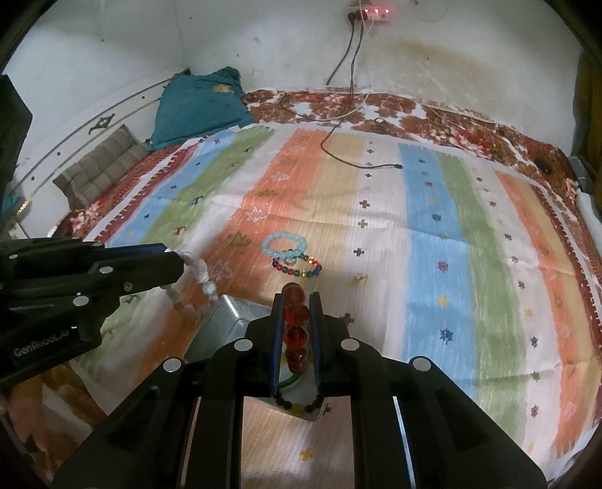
(1) Give me the direct distance from the spot at (112, 304) to the spot at (412, 201). I need it in cm. Reply in plain English.
Solution: Estimated: 46.7 cm.
(2) What's the length of the vector from the metal tray @ (226, 320) to the spot at (490, 214)? I need it in cm. Reply in plain English.
Solution: About 54.8 cm apart.
(3) Guess how far the metal tray @ (226, 320) is from the lens. I need it in cm. Reply in plain English.
Solution: I'd say 24.9 cm.
(4) Say the depth of the spot at (123, 231). I need it in cm. Reply in plain English.
Solution: It's 41.2 cm away.
(5) Please compare the spot at (323, 75) and the spot at (411, 309) and say which is nearer to the camera. Reply in plain English.
Solution: The spot at (411, 309) is closest.
(6) Given the spot at (412, 201) and the spot at (411, 88), return the one farther from the camera. Reply in plain English.
Solution: Looks like the spot at (411, 88).
